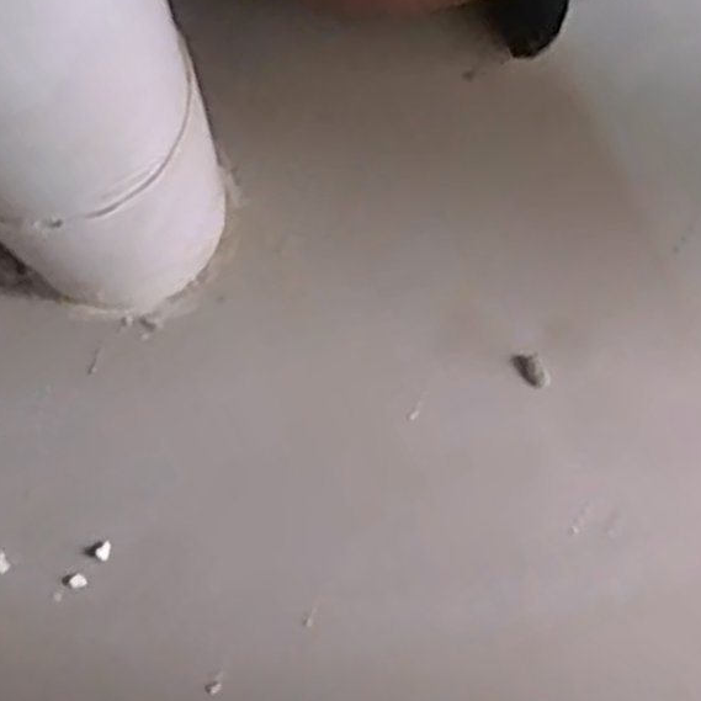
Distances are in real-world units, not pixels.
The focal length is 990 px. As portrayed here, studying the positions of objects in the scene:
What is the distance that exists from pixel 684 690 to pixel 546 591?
65 millimetres

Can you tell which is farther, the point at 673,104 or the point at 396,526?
the point at 673,104

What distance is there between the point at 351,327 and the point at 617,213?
0.430 feet

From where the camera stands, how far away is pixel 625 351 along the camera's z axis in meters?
0.431

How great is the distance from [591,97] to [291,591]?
0.258 meters

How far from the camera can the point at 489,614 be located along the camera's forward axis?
1.313 ft

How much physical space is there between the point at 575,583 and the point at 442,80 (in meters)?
0.226

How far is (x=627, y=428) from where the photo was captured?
422 millimetres

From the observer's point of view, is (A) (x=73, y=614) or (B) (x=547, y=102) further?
(B) (x=547, y=102)

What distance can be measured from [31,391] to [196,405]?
7.0 cm

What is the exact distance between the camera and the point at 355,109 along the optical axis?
1.447 ft

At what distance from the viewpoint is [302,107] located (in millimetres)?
436

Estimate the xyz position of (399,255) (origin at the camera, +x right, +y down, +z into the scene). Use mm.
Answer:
(22, -42, 438)

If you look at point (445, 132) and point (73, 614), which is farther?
point (445, 132)

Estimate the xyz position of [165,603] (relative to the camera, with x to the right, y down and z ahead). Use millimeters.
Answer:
(-74, 102, 399)

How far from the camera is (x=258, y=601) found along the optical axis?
0.400 meters

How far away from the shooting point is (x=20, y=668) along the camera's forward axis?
1.274 ft

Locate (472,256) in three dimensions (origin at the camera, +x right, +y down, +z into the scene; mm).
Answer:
(54, -42, 441)

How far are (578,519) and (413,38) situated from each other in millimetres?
221

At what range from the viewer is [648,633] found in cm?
40.1

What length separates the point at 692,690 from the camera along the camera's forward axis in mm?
398
